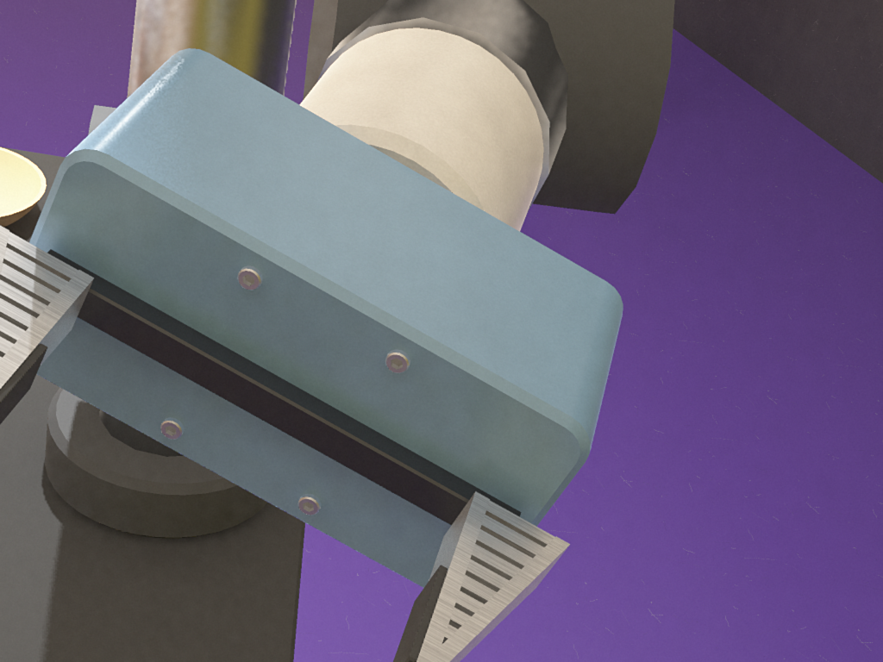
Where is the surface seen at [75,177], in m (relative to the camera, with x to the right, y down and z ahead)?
(-0.073, -0.030, 0.296)

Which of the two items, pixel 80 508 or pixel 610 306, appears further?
pixel 80 508

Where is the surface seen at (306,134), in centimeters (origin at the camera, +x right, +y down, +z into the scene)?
(-3.0, -4.4, 33.5)

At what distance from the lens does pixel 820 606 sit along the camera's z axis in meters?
2.023

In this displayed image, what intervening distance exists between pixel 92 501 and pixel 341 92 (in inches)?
16.57

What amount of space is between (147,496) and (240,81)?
1.391ft

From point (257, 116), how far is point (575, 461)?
0.342 feet

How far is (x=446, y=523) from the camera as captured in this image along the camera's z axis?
32.1cm

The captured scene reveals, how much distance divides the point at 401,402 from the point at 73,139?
2.594 meters

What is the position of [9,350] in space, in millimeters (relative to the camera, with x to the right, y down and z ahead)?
(-80, 4, 276)

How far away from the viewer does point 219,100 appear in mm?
329

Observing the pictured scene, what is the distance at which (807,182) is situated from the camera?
10.779 feet

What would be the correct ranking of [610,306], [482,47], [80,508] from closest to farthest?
[610,306], [482,47], [80,508]

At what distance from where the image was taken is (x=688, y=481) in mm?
2216

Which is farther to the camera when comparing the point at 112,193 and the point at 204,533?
the point at 204,533

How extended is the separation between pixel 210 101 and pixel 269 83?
356mm

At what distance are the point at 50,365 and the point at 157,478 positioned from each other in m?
0.416

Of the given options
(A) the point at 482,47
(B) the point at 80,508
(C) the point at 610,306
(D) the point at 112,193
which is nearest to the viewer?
(D) the point at 112,193

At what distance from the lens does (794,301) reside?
2783 mm

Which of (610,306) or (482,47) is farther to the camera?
(482,47)

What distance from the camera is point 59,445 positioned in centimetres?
74.3

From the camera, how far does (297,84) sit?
3.204m

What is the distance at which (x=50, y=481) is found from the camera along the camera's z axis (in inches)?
29.97
